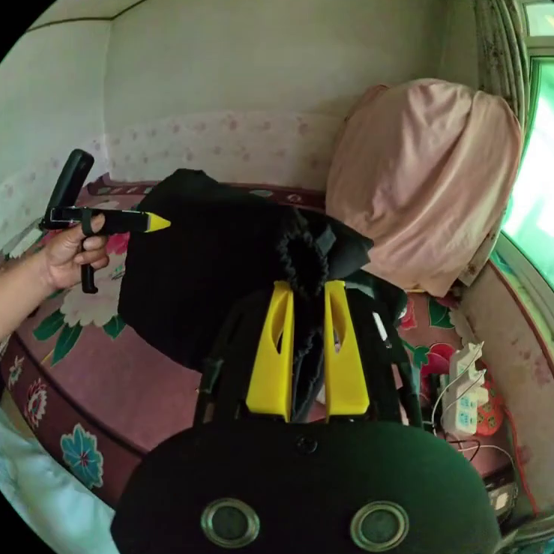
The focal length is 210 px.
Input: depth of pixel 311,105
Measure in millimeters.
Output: Around 1236 mm
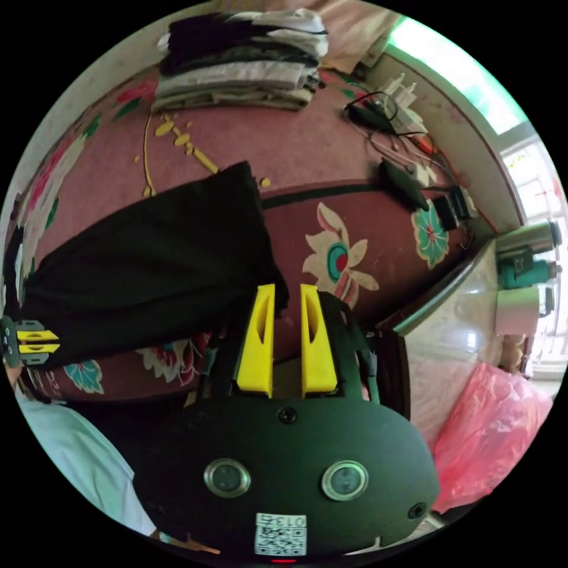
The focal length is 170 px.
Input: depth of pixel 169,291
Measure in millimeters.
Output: Around 253 mm
